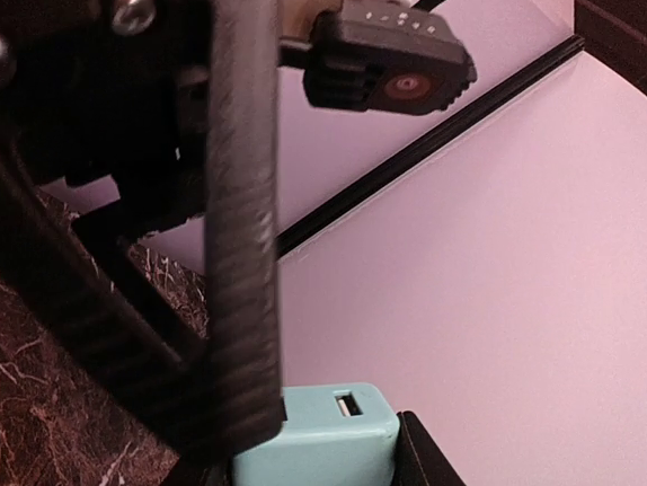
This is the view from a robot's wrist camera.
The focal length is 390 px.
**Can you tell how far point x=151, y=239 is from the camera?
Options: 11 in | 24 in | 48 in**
24 in

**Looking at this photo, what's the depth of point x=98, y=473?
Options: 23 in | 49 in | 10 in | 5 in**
10 in

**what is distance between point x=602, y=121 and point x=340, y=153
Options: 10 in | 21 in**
21 in

